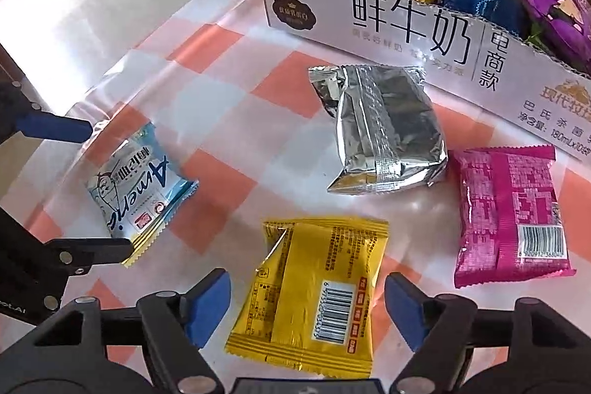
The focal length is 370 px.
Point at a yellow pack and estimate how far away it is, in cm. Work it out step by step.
Pixel: (313, 295)
Endpoints: (251, 286), (371, 301)
Size in the image = √((371 − 251)² + (301 − 286)²) = 121 px
Actual size ≈ 5.7 cm
Depth = focal length × actual size ÷ size in the image = 370 × 5.7 ÷ 121 = 17.4 cm
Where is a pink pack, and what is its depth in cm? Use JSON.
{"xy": [507, 210], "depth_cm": 17.2}
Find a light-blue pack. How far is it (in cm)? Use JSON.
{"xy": [135, 185], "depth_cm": 21.4}
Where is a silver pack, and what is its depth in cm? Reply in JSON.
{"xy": [383, 131], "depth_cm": 19.1}
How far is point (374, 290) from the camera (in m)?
0.18
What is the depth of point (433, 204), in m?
0.20
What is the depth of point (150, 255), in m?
0.21
